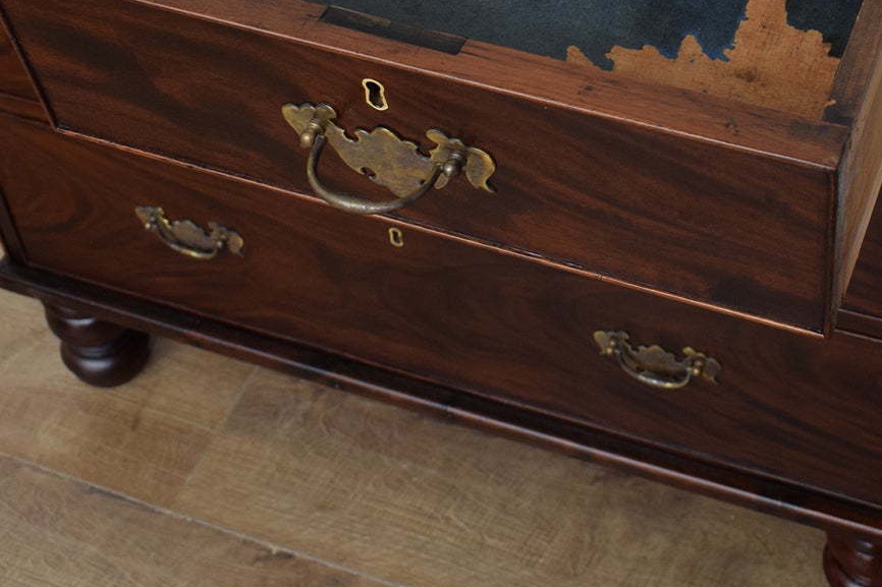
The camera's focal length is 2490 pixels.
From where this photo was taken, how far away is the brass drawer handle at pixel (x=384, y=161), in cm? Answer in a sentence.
The depth of the brass drawer handle at pixel (x=384, y=161) is 142.1 cm.
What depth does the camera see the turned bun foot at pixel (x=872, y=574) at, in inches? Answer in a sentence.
Looking through the camera, the turned bun foot at pixel (x=872, y=574) is about 76.5 in away.
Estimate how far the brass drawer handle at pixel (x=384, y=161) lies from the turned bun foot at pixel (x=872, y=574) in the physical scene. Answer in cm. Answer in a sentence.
The vector from the turned bun foot at pixel (x=872, y=574) to the brass drawer handle at pixel (x=384, y=161) has a length of 72.6 cm.
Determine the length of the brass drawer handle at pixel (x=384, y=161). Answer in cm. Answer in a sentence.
End to end, the brass drawer handle at pixel (x=384, y=161) spans about 10.9 cm.
